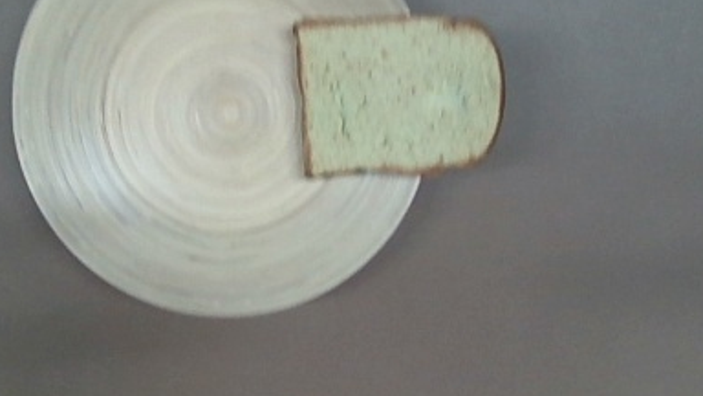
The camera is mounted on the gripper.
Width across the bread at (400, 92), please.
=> 138 millimeters
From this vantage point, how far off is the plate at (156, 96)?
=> 535 millimeters
